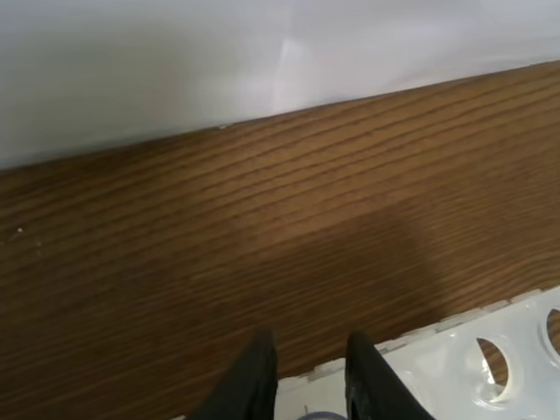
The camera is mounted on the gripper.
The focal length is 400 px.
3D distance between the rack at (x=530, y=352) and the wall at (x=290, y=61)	0.172 m.
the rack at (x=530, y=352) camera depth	0.118 m.
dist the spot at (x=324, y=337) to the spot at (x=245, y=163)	0.107 m.
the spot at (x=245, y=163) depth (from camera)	0.232 m.
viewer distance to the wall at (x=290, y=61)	0.212 m.
